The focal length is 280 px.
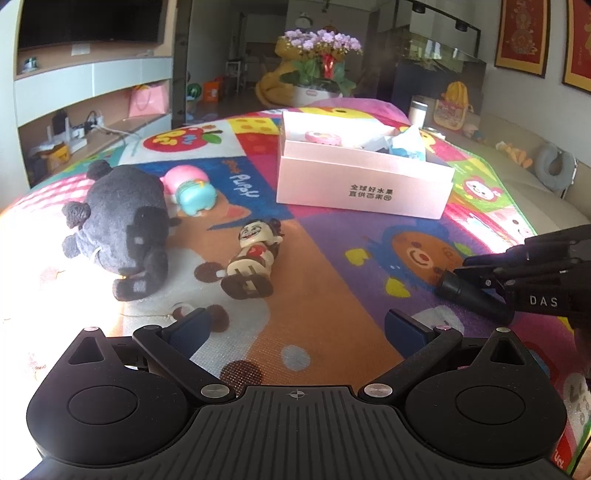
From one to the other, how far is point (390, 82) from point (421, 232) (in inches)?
93.32

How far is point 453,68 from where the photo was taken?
79.87 inches

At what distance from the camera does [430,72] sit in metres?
1.869

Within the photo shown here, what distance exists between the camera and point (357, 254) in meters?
0.231

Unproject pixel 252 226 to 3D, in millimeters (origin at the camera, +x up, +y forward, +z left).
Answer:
(13, 197, 31)

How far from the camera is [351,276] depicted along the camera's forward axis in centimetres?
20.9

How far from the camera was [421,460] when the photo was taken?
3.6 cm

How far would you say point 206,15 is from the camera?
2835 mm

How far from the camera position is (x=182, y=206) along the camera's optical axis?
0.787ft

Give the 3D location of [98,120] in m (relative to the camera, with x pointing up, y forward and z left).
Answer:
(0.861, 1.413, 1.375)

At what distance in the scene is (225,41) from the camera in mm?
3975

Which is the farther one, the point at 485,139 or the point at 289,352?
the point at 485,139

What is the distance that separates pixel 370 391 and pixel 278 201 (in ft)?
0.794

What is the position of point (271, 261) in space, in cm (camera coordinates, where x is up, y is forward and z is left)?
(-1.2, 18.1, 1.6)

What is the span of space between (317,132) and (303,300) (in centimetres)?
30.2

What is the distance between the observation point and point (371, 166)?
0.891 ft

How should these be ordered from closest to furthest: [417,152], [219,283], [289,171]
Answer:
[219,283], [289,171], [417,152]

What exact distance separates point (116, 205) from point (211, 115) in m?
3.119

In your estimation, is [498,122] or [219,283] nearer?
[219,283]

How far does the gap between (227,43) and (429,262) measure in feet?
18.316

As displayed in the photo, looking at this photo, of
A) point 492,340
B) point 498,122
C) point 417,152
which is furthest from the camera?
point 498,122

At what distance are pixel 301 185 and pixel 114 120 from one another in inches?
83.80

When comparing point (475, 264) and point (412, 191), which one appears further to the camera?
point (412, 191)
